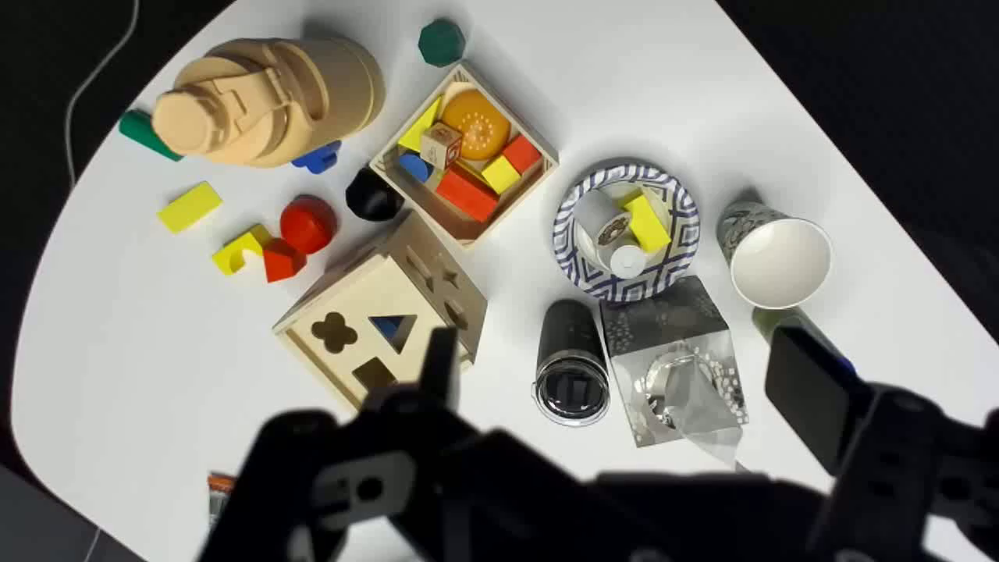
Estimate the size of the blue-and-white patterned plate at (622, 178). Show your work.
True size ≈ 14.8 cm
Edge pixels: (566, 275), (685, 190)
Size in pixels = √((685 − 566)² + (275 − 190)²) = 146 px
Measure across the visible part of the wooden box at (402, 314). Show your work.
True size ≈ 18.8 cm
Edge pixels: (321, 378), (461, 269)
Size in pixels = √((461 − 321)² + (378 − 269)²) = 177 px
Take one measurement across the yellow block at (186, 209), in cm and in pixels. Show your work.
True size ≈ 6.8 cm
Edge pixels: (165, 225), (213, 190)
Size in pixels = √((213 − 165)² + (225 − 190)²) = 59 px
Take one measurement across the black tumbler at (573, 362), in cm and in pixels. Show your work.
True size ≈ 6.5 cm
Edge pixels: (537, 362), (605, 362)
Size in pixels = 605 − 537 = 68 px
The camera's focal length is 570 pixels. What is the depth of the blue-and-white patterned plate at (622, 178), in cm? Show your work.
Depth = focal length × true size / size in pixels = 570 × 14.8 / 146 = 57.8 cm
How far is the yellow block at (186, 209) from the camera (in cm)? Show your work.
Depth = focal length × true size / size in pixels = 570 × 6.8 / 59 = 65.7 cm
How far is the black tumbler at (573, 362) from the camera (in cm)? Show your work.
Depth = focal length × true size / size in pixels = 570 × 6.5 / 68 = 54.5 cm
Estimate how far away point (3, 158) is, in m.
1.557
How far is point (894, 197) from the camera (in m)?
1.398
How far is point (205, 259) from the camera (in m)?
0.687
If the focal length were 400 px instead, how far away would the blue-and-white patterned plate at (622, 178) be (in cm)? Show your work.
Depth = focal length × true size / size in pixels = 400 × 14.8 / 146 = 40.5 cm
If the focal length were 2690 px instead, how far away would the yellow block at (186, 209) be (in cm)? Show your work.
Depth = focal length × true size / size in pixels = 2690 × 6.8 / 59 = 310.0 cm
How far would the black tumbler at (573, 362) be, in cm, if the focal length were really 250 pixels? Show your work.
Depth = focal length × true size / size in pixels = 250 × 6.5 / 68 = 23.9 cm
